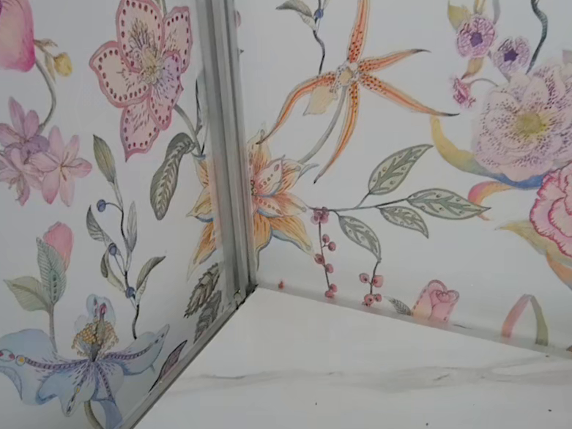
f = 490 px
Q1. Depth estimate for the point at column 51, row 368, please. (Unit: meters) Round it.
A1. 0.46

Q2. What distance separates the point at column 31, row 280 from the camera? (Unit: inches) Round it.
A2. 17

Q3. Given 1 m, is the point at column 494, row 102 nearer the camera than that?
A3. Yes

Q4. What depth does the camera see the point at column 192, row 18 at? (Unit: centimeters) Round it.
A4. 59

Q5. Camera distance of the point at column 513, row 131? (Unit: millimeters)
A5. 547

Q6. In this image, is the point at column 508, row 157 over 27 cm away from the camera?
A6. Yes

